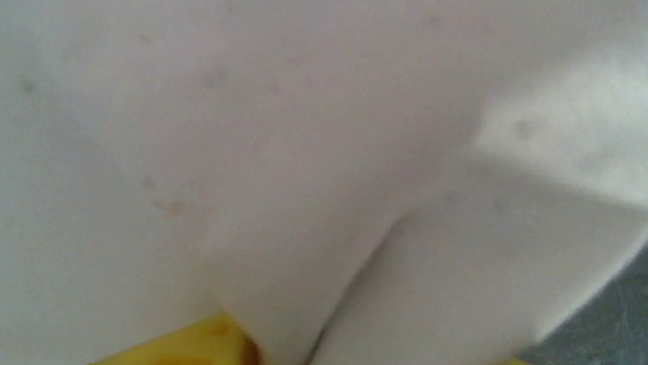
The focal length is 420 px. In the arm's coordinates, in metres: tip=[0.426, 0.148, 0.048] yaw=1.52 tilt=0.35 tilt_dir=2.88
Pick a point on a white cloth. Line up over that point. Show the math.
White cloth: pixel (281, 129)
Where the gripper would land: (299, 278)
Error right in the picture ≈ -0.005 m
Error up in the picture ≈ 0.043 m
Picture right, in the arm's axes = (cos(yaw), sin(yaw)) = (cos(1.52), sin(1.52)) = (0.051, 0.999)
Picture up, in the arm's axes = (-sin(yaw), cos(yaw)) = (-0.999, 0.051)
Move = error right × picture right + error up × picture up = -0.005 × (0.051, 0.999) + 0.043 × (-0.999, 0.051) = (-0.043, -0.003) m
Target = tip + move = (0.426, 0.148) + (-0.043, -0.003) = (0.383, 0.145) m
Length of the move = √((-0.043)² + (-0.003)²) = 0.043 m
Lined up before moving (within 0.02 m)? 0.043 ≥ 0.02, so no
